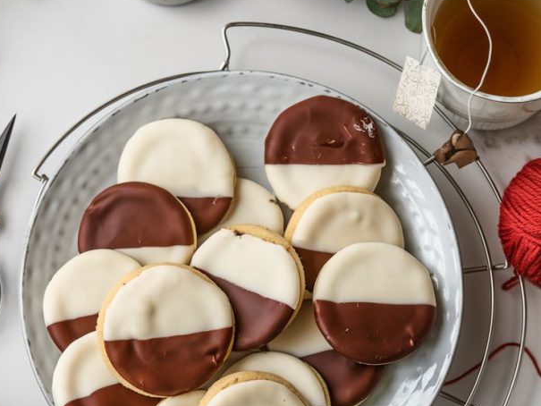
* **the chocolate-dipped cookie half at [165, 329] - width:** 7 centimeters
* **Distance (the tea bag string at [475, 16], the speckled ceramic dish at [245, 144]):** 15 centimeters
